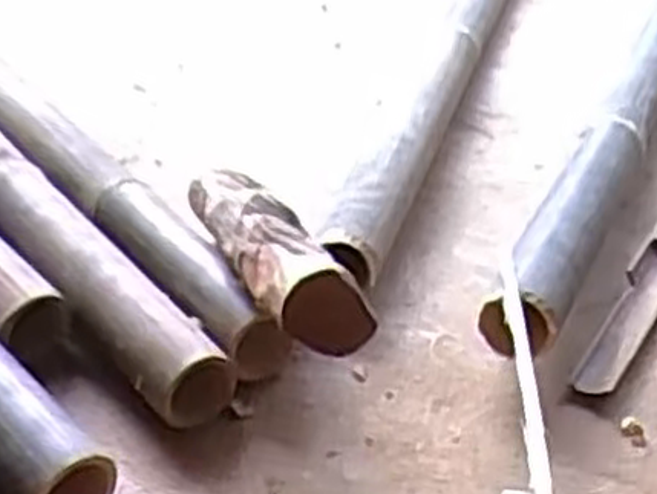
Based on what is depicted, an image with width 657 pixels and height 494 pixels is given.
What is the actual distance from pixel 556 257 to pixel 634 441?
0.489ft

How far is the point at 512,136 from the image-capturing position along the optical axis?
3.885 ft

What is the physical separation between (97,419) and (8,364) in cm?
7.5

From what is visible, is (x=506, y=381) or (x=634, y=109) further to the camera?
(x=634, y=109)

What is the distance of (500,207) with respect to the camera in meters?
1.097

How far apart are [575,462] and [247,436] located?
234 millimetres

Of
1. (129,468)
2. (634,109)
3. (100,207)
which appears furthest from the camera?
(634,109)

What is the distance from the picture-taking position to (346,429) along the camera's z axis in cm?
82.0

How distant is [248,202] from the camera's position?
2.916 feet

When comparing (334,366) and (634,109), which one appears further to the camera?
(634,109)

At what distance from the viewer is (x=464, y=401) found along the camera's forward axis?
843 mm

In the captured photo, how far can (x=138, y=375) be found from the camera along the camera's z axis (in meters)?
0.797

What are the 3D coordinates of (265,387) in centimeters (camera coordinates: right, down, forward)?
(-4.6, 10.4, 85.3)

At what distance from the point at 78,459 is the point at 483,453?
27.7cm

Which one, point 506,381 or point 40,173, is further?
point 40,173

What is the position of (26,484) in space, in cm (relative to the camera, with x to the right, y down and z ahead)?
(-18.0, 14.2, 70.2)

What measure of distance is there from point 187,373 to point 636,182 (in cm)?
49.8

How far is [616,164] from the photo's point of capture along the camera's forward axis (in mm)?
1036

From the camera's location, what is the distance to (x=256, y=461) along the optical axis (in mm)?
794

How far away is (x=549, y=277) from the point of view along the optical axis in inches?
33.36

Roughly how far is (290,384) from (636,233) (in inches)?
14.29

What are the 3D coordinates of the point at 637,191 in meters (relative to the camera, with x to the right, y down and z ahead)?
(0.292, -0.052, 1.058)

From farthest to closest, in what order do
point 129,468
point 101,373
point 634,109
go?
point 634,109, point 101,373, point 129,468
